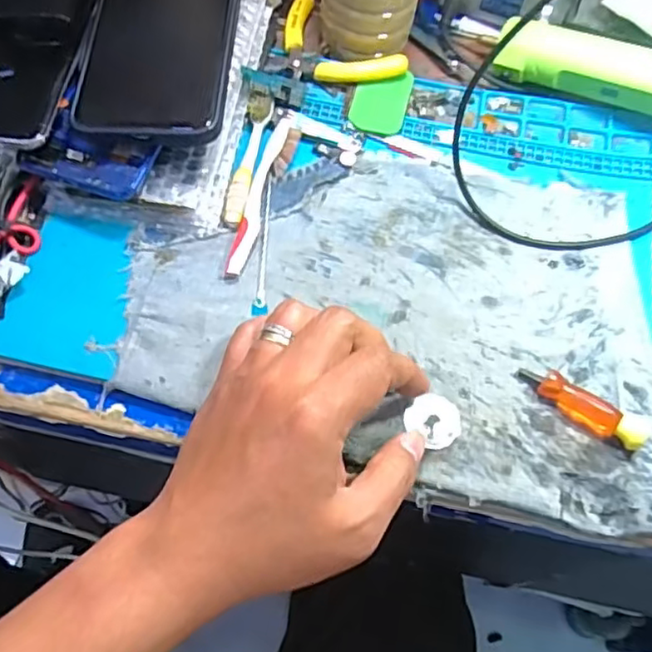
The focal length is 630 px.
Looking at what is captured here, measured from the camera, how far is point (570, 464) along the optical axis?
1.016ft

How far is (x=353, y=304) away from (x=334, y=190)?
0.077 m

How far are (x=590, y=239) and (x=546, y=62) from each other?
12.1 centimetres

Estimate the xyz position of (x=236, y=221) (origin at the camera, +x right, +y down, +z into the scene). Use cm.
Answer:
(-5.1, -6.0, 36.3)

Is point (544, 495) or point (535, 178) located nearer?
point (544, 495)

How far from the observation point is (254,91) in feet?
1.273

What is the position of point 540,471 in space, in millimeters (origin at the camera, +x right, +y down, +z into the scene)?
(105, 71, 308)

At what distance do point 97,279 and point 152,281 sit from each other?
0.029 metres

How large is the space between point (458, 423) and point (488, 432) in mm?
15

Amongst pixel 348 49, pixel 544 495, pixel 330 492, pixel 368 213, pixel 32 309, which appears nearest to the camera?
pixel 330 492

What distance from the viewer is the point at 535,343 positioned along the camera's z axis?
343 mm

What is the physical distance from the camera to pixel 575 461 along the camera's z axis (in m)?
0.311

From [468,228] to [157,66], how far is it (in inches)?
9.95

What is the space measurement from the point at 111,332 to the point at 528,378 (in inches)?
8.69

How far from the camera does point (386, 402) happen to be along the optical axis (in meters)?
0.321

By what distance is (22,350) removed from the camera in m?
0.331

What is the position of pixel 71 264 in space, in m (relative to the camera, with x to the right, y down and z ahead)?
(-0.140, -0.034, 0.348)

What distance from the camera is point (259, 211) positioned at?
0.362m

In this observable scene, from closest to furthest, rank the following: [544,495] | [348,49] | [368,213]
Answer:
[544,495]
[368,213]
[348,49]

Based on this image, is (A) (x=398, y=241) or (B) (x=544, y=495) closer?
(B) (x=544, y=495)

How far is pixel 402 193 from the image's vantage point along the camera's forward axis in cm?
38.3

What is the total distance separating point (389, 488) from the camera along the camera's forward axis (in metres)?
0.272
